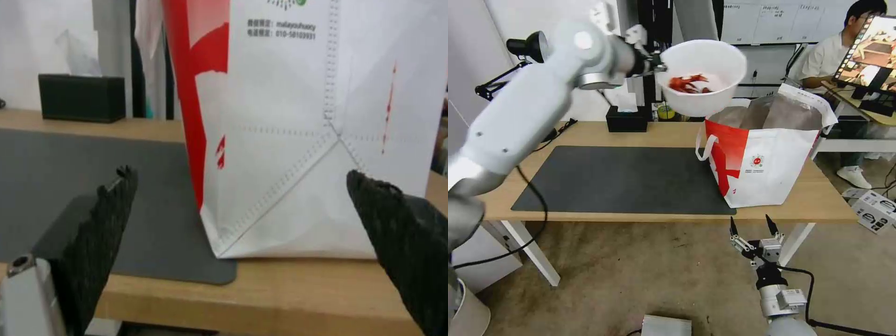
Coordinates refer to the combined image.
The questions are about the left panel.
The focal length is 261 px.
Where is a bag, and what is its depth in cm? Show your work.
Pixel: (305, 119)
Edges: (183, 122), (439, 122)
Span in pixels = 439 - 183 = 256 px
Physical span: about 23.2 cm
Depth = focal length * physical span / span in pixels = 261 * 23.2 / 256 = 23.7 cm
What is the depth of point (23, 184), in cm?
37.4
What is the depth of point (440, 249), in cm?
7.7
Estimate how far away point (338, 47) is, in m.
0.210
